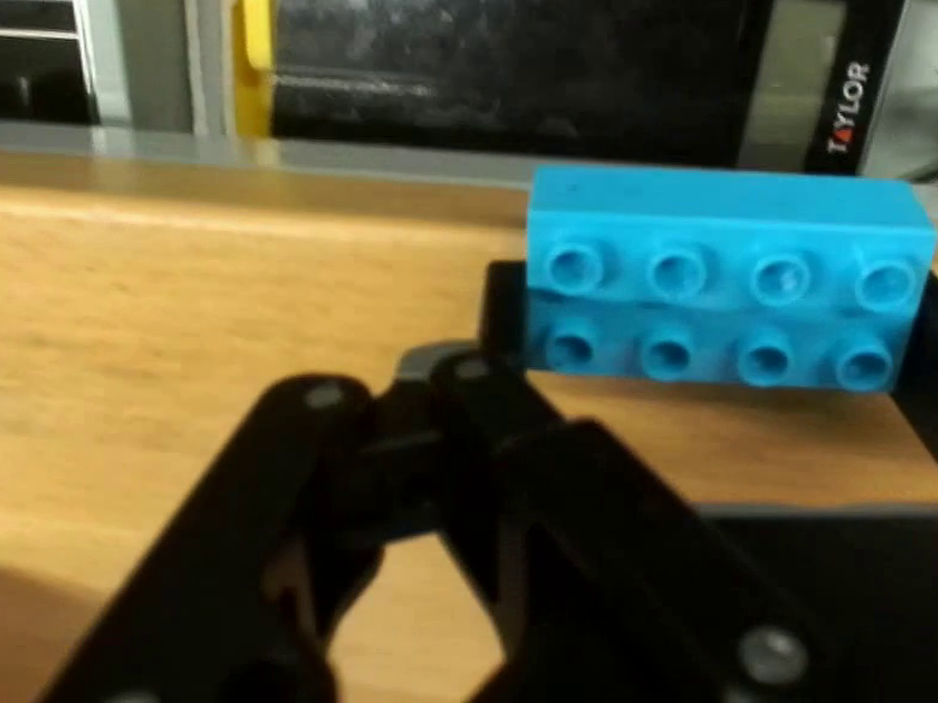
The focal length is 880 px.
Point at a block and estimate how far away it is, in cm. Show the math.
Location: (709, 241)
Opposite edges: (527, 232), (932, 254)
Apparent size = √((932 − 527)² + (254 − 232)²) = 406 px
Actual size ≈ 6.4 cm
Distance from the camera = focal length × actual size / apparent size = 880 × 6.4 / 406 = 13.9 cm
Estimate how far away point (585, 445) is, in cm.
9.7
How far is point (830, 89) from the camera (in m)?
0.29
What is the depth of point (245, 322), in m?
0.20
